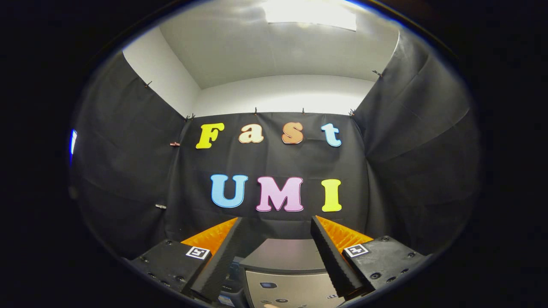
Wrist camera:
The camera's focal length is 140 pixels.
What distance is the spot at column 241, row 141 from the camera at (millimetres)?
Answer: Approximately 1251 mm
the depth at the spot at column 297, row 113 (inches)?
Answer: Approximately 54.6 in
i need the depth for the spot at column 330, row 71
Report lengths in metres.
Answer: Approximately 1.756 m
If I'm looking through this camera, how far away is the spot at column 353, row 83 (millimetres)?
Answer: Approximately 1791 mm
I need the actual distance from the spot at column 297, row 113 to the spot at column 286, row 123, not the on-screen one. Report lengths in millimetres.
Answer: Approximately 199 mm
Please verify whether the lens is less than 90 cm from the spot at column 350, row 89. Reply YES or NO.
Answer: NO
